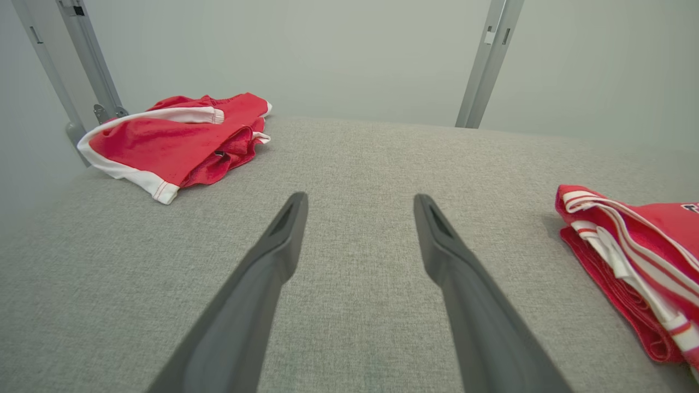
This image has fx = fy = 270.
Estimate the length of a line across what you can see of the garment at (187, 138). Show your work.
Physical size ≈ 24.0 cm
Edge pixels: (110, 175), (267, 102)
Size in the image = √((267 - 110)² + (175 - 102)²) = 173 px
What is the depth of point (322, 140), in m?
0.365
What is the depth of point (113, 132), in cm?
27.6
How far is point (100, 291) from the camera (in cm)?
18.0
